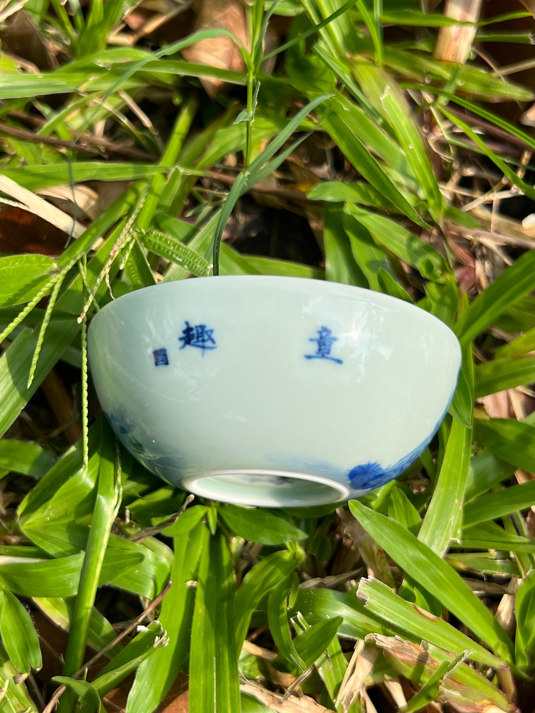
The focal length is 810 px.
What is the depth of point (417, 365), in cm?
16.6
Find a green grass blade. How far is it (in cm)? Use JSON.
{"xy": [96, 547], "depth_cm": 18.9}
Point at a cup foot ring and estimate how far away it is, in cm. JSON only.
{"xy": [266, 488], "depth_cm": 20.5}
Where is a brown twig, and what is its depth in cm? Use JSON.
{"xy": [80, 137], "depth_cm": 22.7}
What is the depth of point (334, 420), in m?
0.163
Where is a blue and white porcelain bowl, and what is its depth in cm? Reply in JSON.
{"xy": [271, 384], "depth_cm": 15.9}
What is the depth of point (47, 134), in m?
0.222
